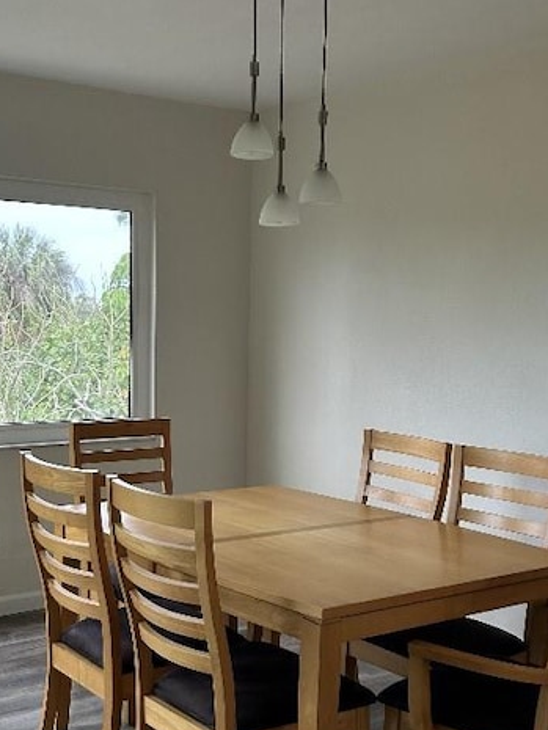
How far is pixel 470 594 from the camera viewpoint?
8.12ft

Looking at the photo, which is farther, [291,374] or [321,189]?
[291,374]

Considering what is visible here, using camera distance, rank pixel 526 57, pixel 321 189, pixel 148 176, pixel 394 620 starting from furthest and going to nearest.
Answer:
pixel 148 176
pixel 526 57
pixel 321 189
pixel 394 620

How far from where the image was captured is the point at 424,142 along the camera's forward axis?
440 centimetres

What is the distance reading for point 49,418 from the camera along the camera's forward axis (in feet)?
15.5

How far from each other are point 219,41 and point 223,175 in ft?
4.37

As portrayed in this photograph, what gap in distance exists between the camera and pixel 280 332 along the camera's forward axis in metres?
5.18

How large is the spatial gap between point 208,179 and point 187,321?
73cm

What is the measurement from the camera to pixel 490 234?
414cm

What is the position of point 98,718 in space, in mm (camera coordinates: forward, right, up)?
(3379, -603, -1213)

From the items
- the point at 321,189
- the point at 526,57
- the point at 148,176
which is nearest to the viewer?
the point at 321,189

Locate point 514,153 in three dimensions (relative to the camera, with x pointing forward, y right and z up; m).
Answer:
(4.05, 0.94, 0.83)

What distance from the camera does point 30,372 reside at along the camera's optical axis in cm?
464

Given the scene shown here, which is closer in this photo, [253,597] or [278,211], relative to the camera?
[253,597]

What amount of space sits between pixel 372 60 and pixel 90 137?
1374 mm

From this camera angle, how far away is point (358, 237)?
472cm

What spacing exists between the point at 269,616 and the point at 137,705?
0.49 meters

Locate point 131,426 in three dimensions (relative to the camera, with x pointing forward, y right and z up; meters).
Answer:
(3.88, -0.56, -0.24)

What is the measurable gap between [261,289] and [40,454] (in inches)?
57.3

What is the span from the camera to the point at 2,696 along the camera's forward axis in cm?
356

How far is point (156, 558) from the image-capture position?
2.29m

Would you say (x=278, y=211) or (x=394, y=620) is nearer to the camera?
(x=394, y=620)

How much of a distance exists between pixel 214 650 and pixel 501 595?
0.77 m
